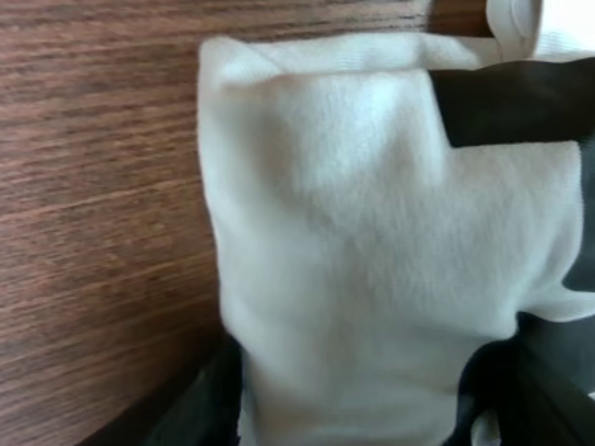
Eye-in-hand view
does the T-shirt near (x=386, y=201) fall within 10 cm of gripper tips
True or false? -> true
